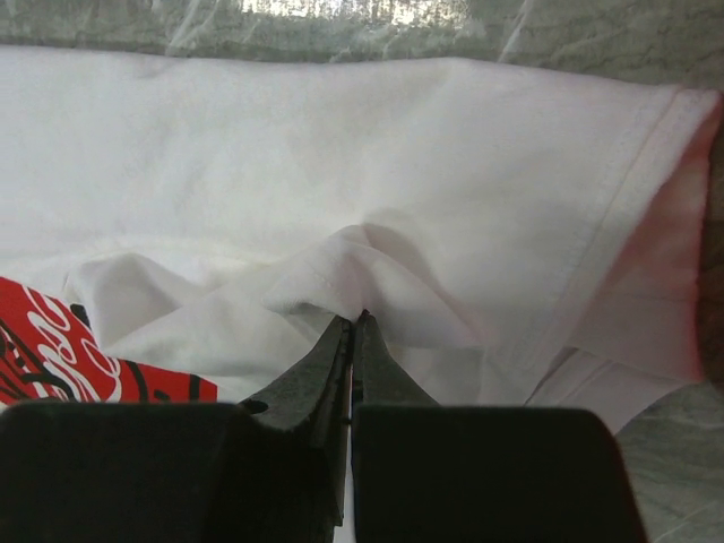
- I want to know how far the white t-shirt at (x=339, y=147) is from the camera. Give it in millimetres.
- 143 mm, roughly.
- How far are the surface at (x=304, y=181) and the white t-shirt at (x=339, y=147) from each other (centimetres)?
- Around 1.8 cm, point to point.
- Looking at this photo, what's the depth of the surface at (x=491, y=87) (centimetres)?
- It's roughly 11.9 cm from the lens.
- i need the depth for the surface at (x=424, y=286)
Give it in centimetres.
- About 14.5 cm from the camera.
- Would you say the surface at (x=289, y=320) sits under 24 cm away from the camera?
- Yes.
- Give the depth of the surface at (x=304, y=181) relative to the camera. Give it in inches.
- Close to 6.0 in.
